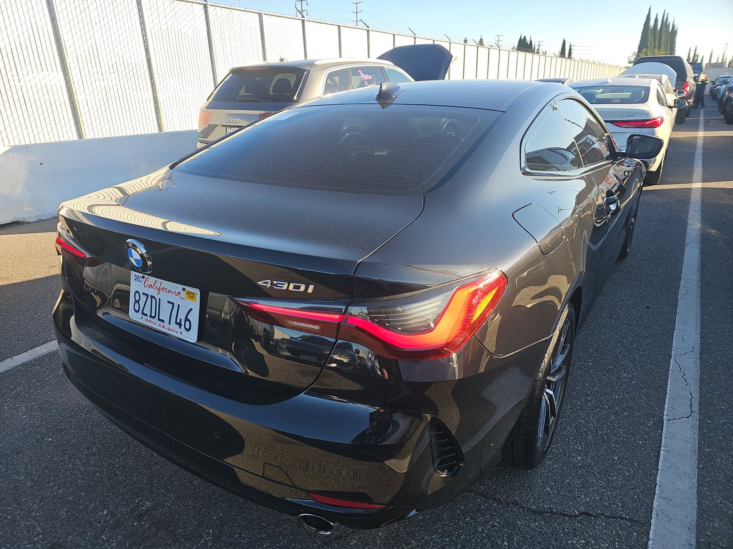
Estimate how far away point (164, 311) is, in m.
1.348
